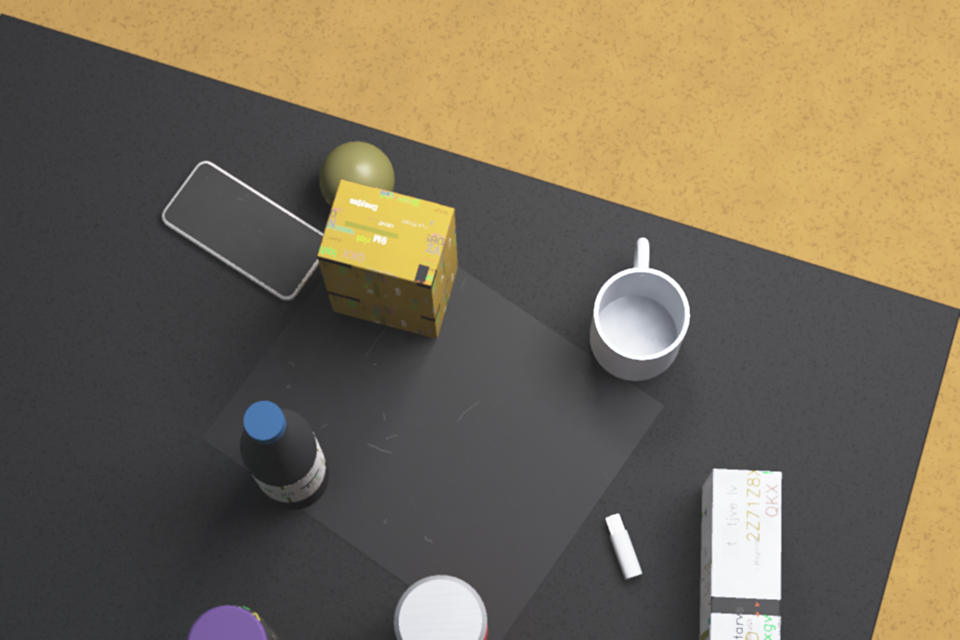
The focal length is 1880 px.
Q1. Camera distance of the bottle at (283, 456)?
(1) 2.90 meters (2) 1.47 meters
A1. (2)

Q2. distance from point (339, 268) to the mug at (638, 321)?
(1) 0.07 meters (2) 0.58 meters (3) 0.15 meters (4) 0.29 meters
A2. (4)

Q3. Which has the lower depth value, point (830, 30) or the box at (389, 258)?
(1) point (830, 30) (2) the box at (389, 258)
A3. (2)

